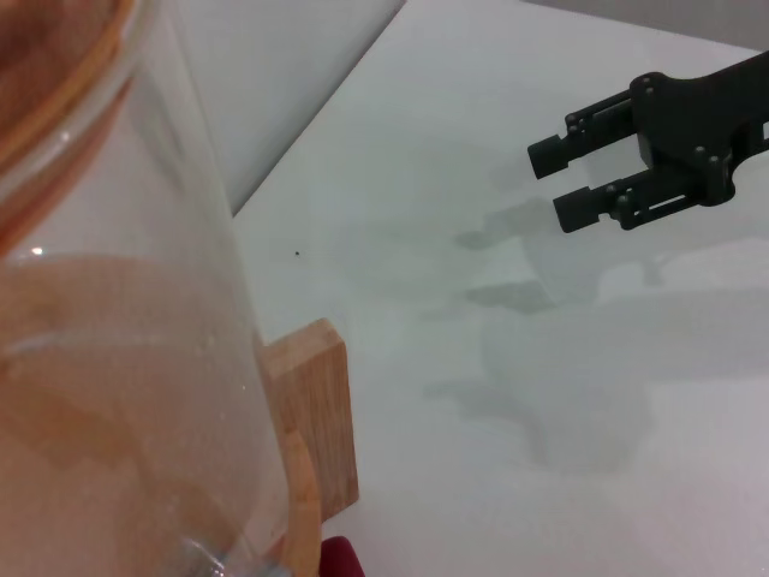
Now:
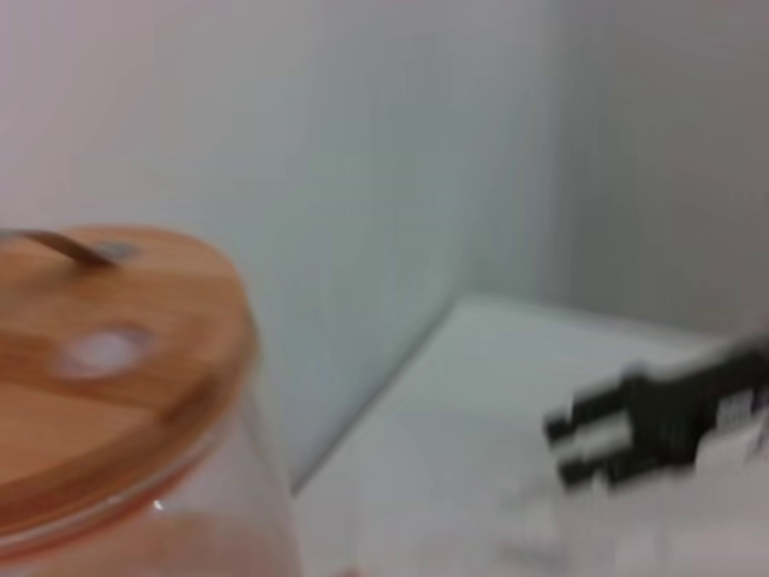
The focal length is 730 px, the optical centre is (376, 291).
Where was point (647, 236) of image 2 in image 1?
out of view
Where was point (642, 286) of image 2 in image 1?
out of view
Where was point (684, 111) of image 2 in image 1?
out of view
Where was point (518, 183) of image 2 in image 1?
out of view
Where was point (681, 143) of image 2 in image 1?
out of view
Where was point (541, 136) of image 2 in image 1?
out of view
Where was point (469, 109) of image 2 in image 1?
out of view
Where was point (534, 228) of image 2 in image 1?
out of view
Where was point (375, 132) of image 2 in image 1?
out of view
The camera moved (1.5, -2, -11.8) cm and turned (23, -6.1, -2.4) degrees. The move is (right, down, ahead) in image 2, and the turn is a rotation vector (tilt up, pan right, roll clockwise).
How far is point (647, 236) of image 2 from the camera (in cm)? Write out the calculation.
Same point in image 1: out of view, so can't triangulate
Depth ≈ 108.1 cm
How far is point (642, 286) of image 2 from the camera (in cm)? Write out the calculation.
Same point in image 1: out of view, so can't triangulate
Depth ≈ 111.7 cm
